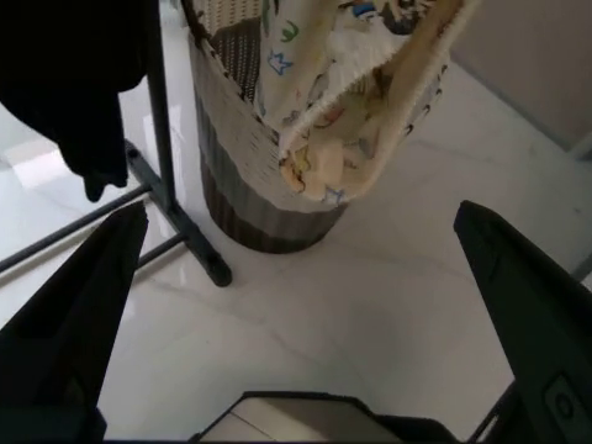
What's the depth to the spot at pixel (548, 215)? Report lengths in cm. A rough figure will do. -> about 115 cm
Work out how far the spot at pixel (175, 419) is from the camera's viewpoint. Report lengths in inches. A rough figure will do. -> about 26 in
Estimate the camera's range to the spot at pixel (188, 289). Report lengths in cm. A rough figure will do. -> about 78 cm
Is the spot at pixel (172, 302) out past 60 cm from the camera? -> yep
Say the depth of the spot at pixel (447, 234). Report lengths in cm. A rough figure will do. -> about 101 cm
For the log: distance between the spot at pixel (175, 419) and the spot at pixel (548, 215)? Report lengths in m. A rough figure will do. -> about 1.08 m
